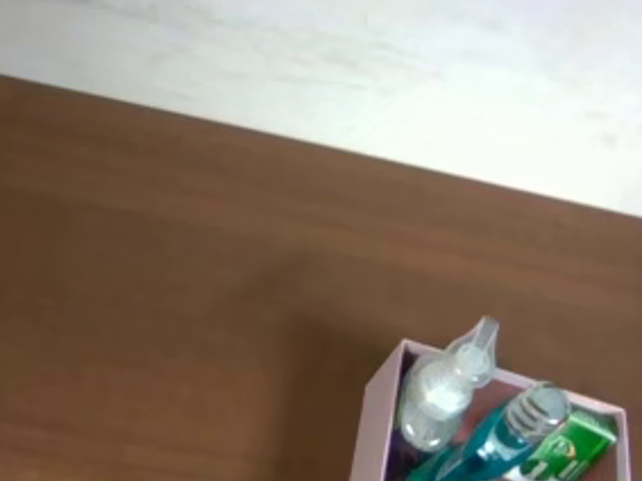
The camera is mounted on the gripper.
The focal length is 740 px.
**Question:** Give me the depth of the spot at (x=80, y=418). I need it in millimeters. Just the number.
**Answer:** 585

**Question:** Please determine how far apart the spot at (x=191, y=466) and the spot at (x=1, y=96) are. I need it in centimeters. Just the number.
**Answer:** 45.1

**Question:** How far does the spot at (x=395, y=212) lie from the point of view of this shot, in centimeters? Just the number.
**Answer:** 81.8

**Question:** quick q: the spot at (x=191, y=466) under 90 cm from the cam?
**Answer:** Yep

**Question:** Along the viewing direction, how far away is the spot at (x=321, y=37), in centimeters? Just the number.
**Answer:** 73.5

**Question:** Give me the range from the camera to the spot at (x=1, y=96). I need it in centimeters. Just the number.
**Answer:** 76.4

